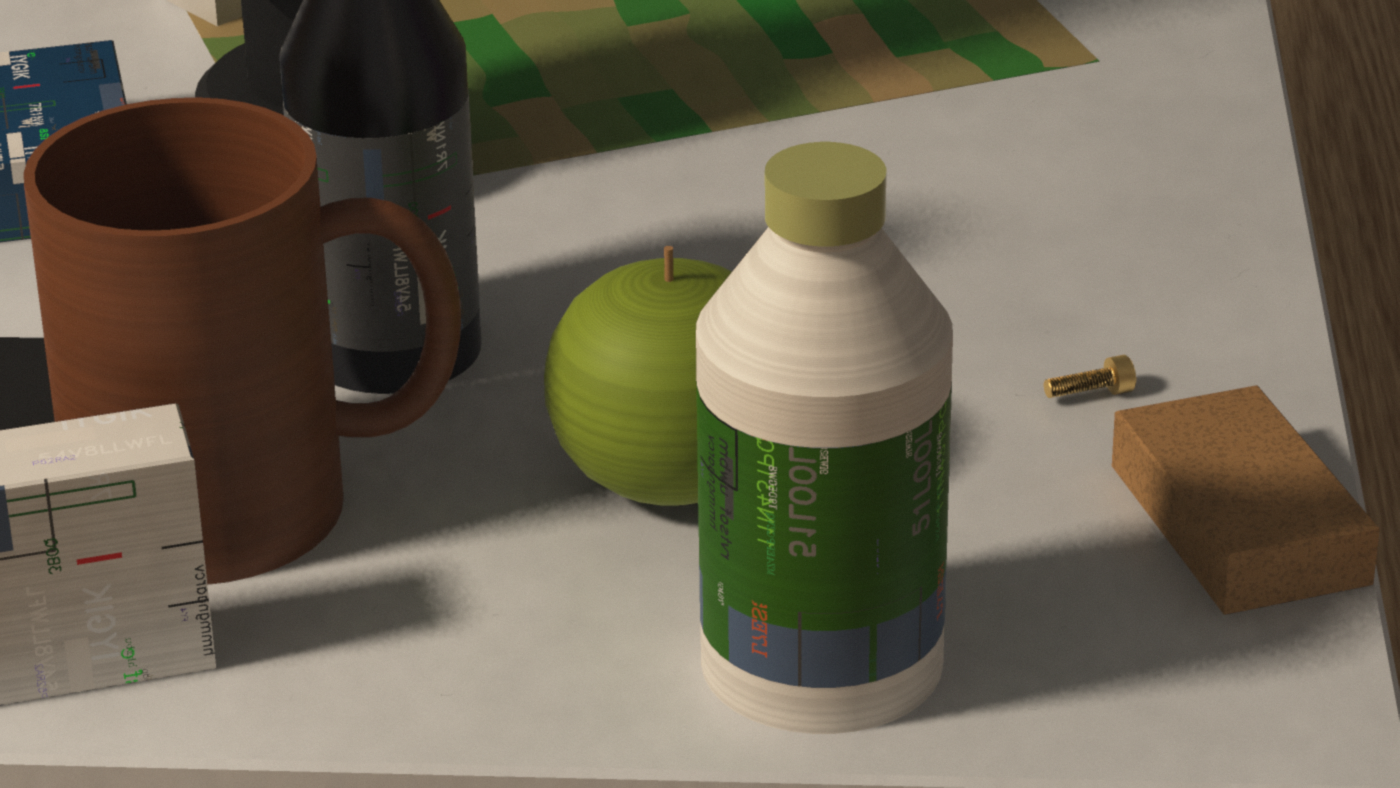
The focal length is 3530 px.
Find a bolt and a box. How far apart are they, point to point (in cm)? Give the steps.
Bolt: at (1107, 376), depth ≈ 105.2 cm
Box: at (1244, 499), depth ≈ 97.2 cm
Difference in the image plane ≈ 4.5 cm
Depth difference = 105.2 − 97.2 = 8.0 cm
Total distance = √(difference in the image plane² + depth difference²) = √(4.5² + 8.0²) = 9.2 cm
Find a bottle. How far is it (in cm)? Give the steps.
Pixel: (823, 459)
Edges: (824, 142), (824, 733)
Apparent span = 733 − 142 = 591 px
Actual span ≈ 15.6 cm
Depth = focal length × actual span / apparent span = 3530 × 15.6 / 591 = 93.2 cm
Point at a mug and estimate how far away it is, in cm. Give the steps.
Pixel: (219, 307)
Edges: (60, 129), (346, 436)
Apparent span = √((346 − 60)² + (436 − 129)²) = 420 px
Actual span ≈ 11.7 cm
Depth = focal length × actual span / apparent span = 3530 × 11.7 / 420 = 98.3 cm
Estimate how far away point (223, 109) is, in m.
0.98
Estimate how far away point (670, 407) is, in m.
0.97
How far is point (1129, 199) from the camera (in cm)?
115.9
